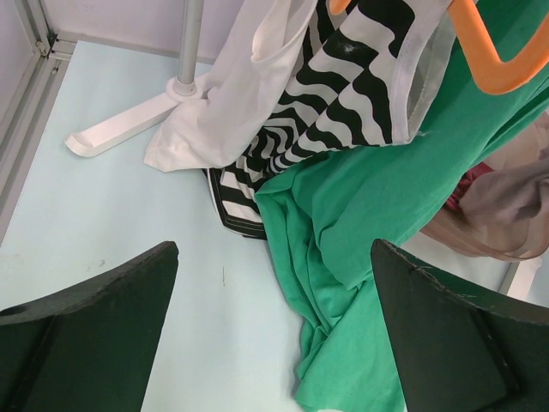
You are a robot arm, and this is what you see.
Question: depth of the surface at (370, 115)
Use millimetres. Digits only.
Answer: 255

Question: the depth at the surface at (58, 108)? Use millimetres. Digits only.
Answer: 465

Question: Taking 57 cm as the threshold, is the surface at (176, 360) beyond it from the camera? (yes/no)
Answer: No.

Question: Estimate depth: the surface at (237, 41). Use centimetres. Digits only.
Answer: 44.0

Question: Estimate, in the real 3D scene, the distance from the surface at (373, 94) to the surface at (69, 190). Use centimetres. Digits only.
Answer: 37.4

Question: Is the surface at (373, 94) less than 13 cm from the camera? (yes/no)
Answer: No.

